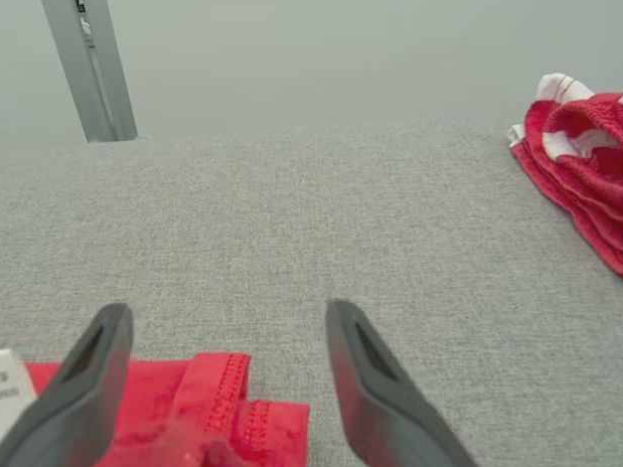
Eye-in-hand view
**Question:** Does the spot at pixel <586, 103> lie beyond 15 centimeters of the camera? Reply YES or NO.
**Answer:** YES

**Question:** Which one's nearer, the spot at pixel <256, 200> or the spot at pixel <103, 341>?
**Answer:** That's the spot at pixel <103, 341>.

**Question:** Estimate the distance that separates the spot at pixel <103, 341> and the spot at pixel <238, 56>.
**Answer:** About 61 centimeters, straight-line.

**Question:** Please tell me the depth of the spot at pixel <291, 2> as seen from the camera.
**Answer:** Looks like 62 centimeters.

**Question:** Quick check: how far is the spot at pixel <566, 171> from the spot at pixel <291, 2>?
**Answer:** About 43 centimeters apart.

